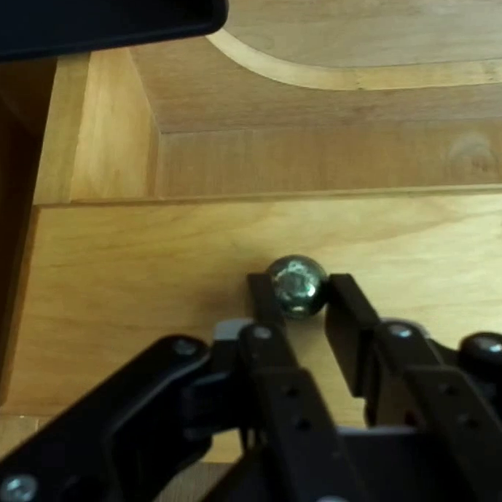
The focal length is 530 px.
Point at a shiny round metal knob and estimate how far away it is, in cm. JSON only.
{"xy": [298, 284], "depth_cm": 16.8}
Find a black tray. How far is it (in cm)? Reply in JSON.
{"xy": [58, 39], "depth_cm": 25.1}
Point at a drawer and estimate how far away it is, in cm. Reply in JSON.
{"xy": [146, 269], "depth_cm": 19.6}
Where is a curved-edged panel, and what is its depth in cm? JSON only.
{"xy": [431, 28], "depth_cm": 32.4}
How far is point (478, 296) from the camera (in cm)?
17.7
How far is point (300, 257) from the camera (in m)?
0.174
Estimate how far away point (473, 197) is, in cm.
19.0
